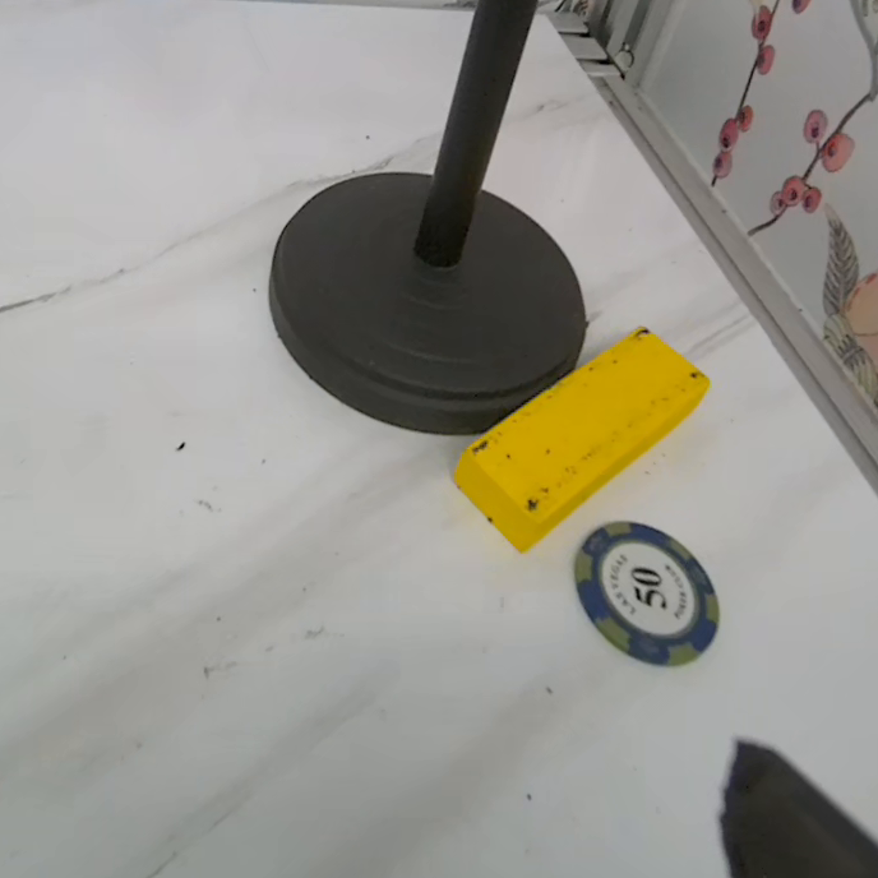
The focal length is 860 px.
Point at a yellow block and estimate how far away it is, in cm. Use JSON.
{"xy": [628, 397], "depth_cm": 27.4}
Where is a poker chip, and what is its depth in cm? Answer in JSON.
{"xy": [645, 588], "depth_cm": 24.3}
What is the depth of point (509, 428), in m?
0.260
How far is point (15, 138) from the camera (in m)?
0.347
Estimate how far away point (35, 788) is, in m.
0.189
